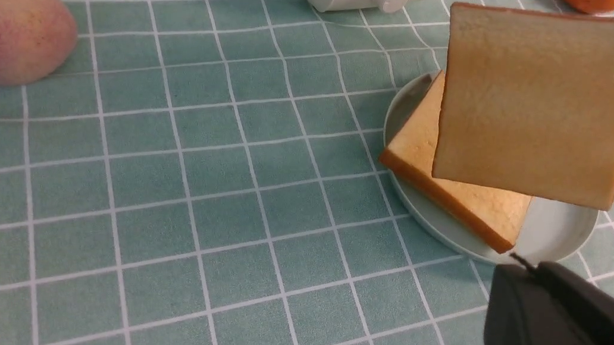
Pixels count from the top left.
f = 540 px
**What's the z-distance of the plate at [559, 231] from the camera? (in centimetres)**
44.2 centimeters

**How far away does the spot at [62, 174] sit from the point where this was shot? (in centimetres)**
35.1 centimeters

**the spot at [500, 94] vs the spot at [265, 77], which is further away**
the spot at [265, 77]

